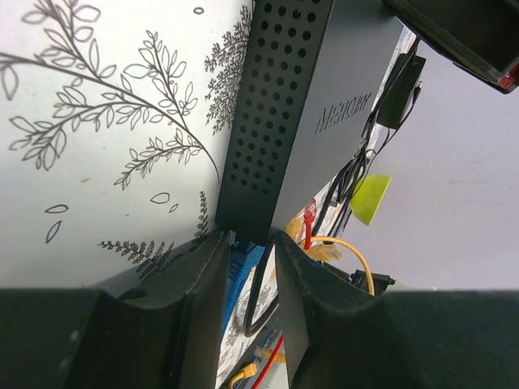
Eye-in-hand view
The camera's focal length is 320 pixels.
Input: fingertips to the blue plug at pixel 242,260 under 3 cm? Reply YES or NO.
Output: YES
